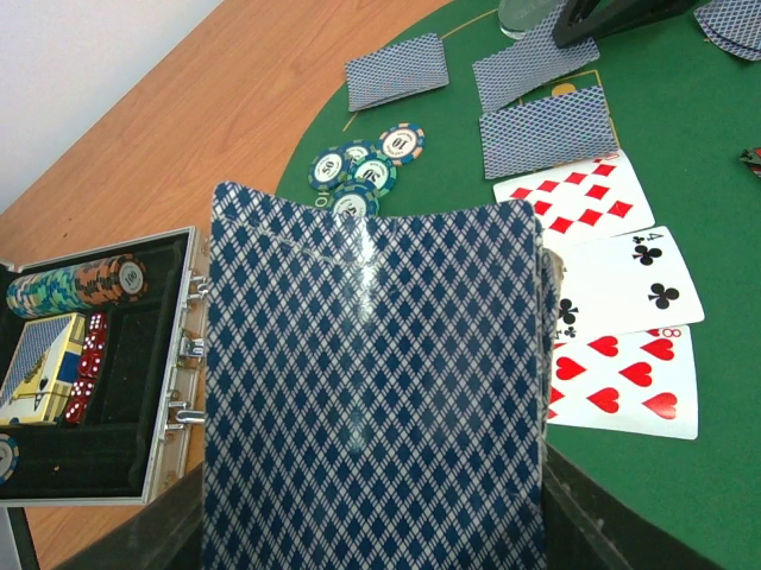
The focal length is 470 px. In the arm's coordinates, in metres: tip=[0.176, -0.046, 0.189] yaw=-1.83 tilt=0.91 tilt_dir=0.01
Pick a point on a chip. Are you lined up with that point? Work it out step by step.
Chip: at (402, 143)
Spot straight below the gripper: (383, 456)
Gap right in the image ~ -0.046 m, ignoring height (the point only appears right of the landing spot because of the viewpoint)
Gap up in the image ~ 0.248 m
Image right, in the arm's axes = (cos(yaw), sin(yaw)) = (cos(-1.83), sin(-1.83)) = (-0.256, -0.967)
Image up, in the arm's axes = (-sin(yaw), cos(yaw)) = (0.967, -0.256)
Move = gap right * image right + gap up * image up = -0.046 * (-0.256, -0.967) + 0.248 * (0.967, -0.256) = (0.252, -0.019) m
Target = tip + move = (0.176, -0.046) + (0.252, -0.019) = (0.428, -0.065) m
Distance to move = sqrt(0.252**2 + (-0.019)**2) = 0.253 m
Lined up (within 0.02 m)? 0.253 >= 0.02, so no
